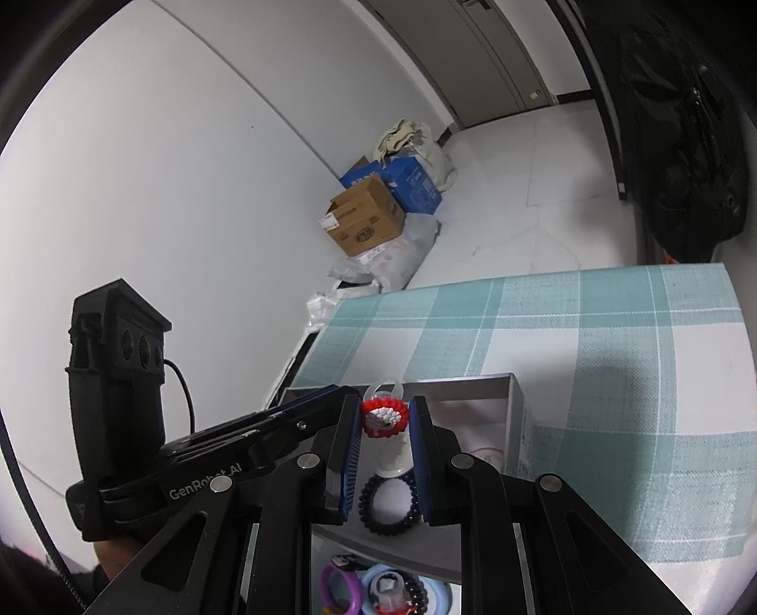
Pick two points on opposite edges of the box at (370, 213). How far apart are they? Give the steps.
Actual size ≈ 28.9 cm
Opposite edges: (332, 238), (394, 198)
Size in pixels = √((394 - 332)² + (238 - 198)²) = 74 px
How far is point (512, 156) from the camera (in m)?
1.231
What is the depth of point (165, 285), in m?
0.724
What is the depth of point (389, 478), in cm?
18.6
